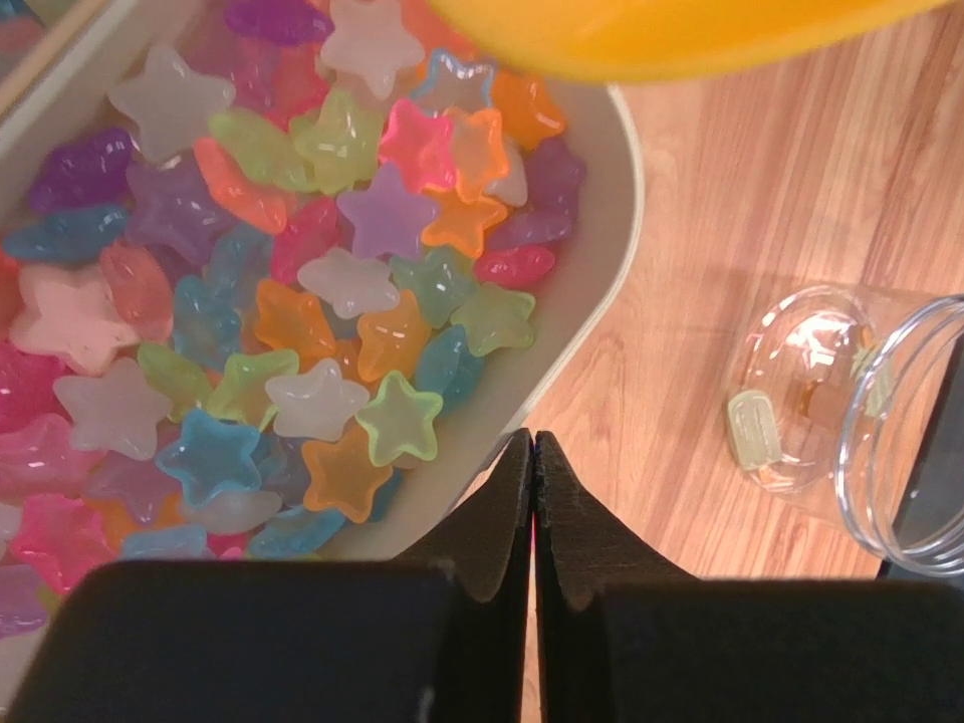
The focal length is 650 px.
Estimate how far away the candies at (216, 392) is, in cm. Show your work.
Physical span: about 9.1 cm
Edges: (13, 226), (375, 522)
Span in pixels = sqrt((375 - 13)^2 + (522 - 226)^2) = 468 px
Distance = focal length * physical span / span in pixels = 650 * 9.1 / 468 = 12.6 cm
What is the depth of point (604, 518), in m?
0.096
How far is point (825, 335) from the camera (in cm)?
23.8
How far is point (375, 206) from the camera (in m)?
0.136
